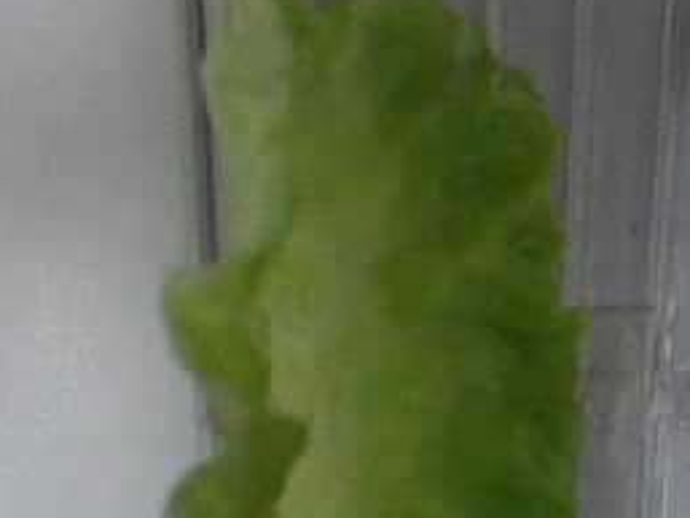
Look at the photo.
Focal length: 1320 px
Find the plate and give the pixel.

can't see any plate

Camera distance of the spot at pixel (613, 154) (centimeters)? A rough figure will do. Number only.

18

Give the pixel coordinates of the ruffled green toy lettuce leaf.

(382, 505)

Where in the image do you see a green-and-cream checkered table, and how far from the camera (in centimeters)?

can't see any green-and-cream checkered table

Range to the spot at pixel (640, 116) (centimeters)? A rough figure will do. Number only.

17

